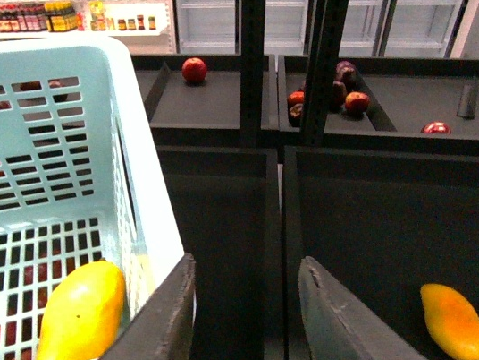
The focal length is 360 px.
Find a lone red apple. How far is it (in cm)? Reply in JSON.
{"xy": [192, 69], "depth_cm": 143.2}
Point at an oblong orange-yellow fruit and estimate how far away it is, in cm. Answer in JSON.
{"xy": [454, 322], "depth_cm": 48.3}
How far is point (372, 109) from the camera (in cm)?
117.8
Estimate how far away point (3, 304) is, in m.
0.343
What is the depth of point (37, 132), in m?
0.347
